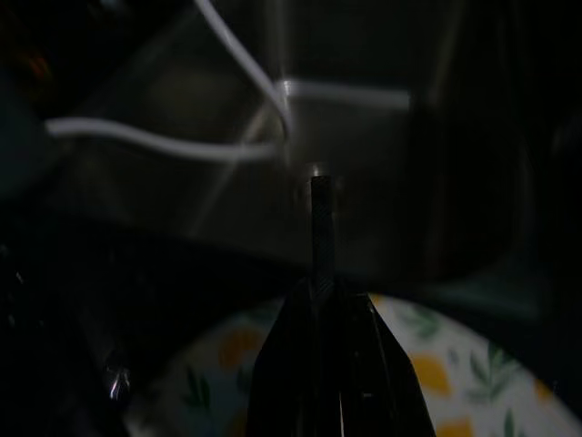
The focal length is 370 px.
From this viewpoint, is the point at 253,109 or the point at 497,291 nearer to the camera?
the point at 497,291

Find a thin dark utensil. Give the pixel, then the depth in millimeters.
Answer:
(320, 228), 117 millimeters

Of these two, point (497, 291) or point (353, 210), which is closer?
point (497, 291)

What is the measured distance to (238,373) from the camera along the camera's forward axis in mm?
158

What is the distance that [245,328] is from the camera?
0.17 m

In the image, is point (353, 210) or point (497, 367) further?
point (353, 210)

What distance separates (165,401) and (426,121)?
1.749 feet

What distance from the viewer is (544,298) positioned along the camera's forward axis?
0.611 ft

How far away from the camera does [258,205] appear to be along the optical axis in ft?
1.67

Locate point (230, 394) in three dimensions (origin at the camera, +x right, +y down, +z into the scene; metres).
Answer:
(-0.027, 0.074, 0.153)

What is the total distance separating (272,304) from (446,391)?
8.3 cm

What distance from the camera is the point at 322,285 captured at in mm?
103

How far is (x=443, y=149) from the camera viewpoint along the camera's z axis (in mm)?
502

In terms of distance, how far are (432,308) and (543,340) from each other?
49mm

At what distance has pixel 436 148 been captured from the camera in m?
0.52

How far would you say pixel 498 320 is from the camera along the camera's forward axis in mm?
172

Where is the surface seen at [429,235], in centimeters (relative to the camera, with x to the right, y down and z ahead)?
(15.8, 2.1, 43.3)

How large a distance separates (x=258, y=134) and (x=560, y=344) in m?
0.49
